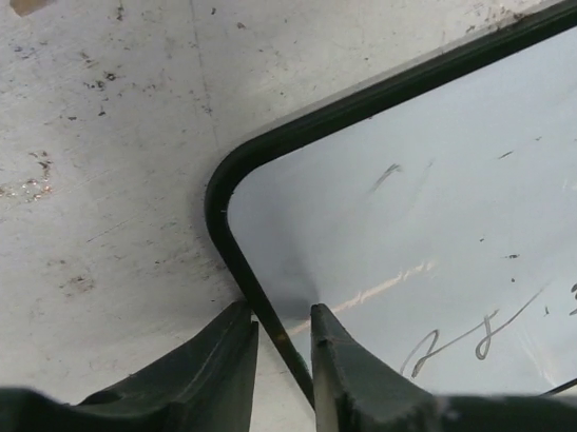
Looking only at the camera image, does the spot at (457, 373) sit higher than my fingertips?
no

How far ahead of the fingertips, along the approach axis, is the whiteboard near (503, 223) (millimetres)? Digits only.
27

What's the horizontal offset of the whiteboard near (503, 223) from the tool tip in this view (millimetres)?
76 to the right

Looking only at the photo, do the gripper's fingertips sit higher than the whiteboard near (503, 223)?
no

